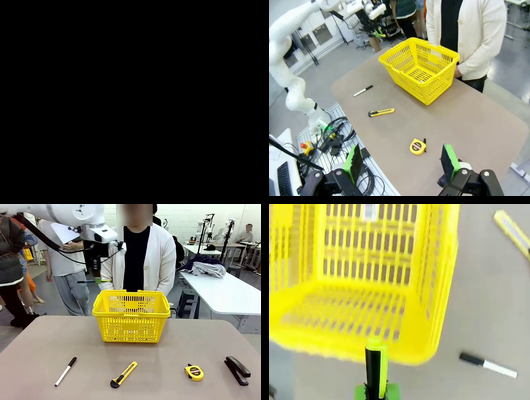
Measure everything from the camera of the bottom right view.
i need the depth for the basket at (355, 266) 44.7 centimeters
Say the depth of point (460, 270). 43.8 centimeters
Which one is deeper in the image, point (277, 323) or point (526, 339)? point (526, 339)
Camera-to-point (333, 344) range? 28.9 centimeters
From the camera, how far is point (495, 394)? 49.4 centimeters
